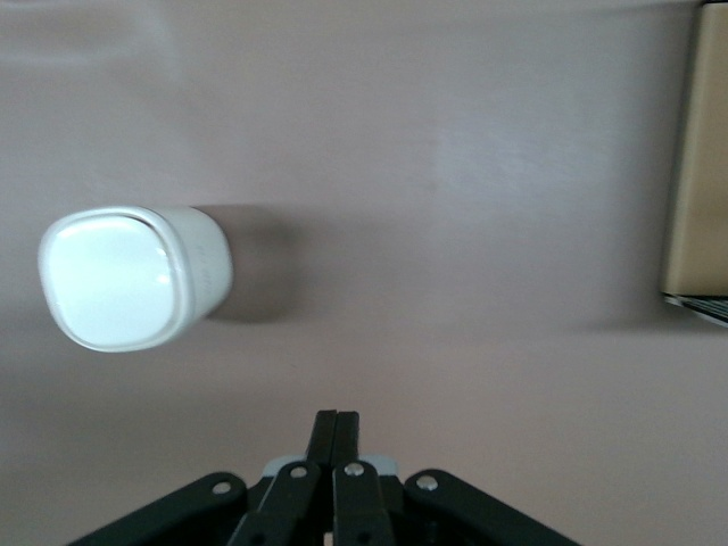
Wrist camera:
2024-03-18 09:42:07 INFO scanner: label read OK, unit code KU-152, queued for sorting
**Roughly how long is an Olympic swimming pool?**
An Olympic swimming pool is 50 metres long.

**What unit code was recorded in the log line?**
The unit code recorded was KU-152.

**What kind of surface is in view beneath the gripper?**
It is a plain, smooth, greyish surface.

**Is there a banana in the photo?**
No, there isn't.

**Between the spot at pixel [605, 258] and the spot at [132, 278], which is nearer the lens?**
spot at [132, 278]

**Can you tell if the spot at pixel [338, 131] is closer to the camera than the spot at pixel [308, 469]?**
nope

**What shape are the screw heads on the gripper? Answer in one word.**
Round

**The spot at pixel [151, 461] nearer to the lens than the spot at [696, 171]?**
nope

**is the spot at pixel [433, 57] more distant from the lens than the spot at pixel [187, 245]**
yep

